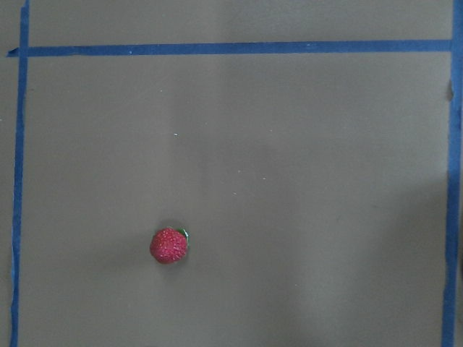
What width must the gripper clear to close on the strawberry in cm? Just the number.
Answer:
3.3
